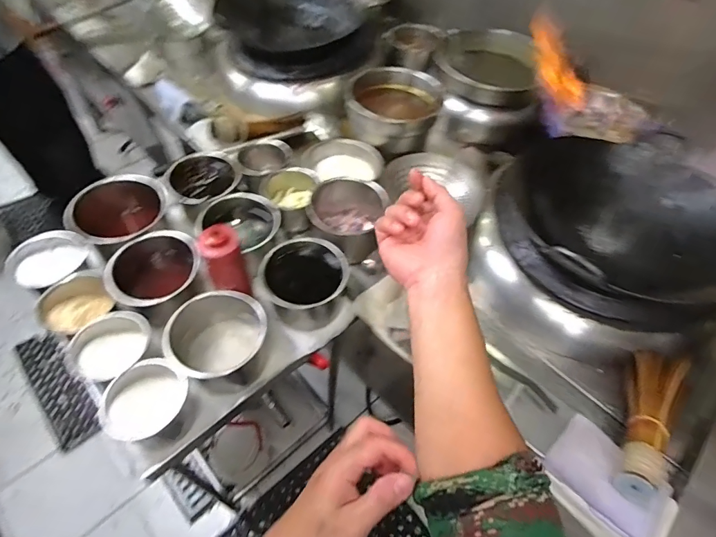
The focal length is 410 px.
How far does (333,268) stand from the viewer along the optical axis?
2.457ft

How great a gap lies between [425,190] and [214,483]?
128.0 cm

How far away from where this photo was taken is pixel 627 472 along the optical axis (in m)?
0.589

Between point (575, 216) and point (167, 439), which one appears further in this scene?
point (575, 216)

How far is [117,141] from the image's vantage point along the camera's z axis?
213.5 cm

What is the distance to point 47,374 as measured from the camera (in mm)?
1521

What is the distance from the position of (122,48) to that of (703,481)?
186.3 cm

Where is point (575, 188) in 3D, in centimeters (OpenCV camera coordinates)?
(46.0, -17.0, 88.1)

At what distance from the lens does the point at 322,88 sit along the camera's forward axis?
48.04 inches

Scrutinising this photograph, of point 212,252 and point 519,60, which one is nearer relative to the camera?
point 212,252

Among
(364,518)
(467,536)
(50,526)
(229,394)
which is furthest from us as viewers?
(50,526)

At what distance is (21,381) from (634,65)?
7.420ft

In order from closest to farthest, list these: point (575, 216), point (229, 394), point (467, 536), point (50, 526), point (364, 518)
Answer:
point (467, 536) < point (364, 518) < point (229, 394) < point (575, 216) < point (50, 526)

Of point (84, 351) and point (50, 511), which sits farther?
point (50, 511)

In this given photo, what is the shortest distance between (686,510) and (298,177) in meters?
0.889

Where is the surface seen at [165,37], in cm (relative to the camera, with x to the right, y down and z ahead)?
(-64.9, -77.7, 137.6)

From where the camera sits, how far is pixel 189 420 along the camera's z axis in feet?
2.208

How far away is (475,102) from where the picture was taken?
1.261 m

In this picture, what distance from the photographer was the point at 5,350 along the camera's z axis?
154.4cm

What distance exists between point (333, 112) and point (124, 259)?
2.586 feet

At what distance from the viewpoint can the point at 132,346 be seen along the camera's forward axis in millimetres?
739

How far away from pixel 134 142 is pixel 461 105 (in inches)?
71.38

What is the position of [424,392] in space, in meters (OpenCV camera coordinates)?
(0.057, 0.108, 0.359)
